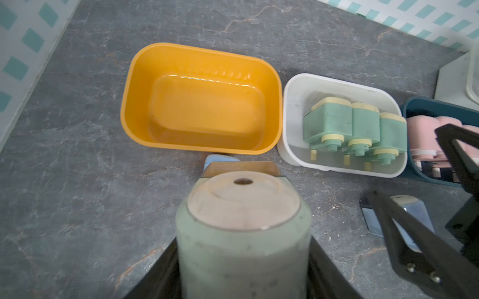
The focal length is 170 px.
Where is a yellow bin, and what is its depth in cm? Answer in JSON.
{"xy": [203, 99], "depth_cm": 32.7}
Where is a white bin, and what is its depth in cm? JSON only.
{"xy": [308, 87], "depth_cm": 33.3}
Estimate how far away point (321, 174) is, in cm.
34.2
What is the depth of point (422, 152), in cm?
30.9
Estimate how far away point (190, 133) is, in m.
0.310
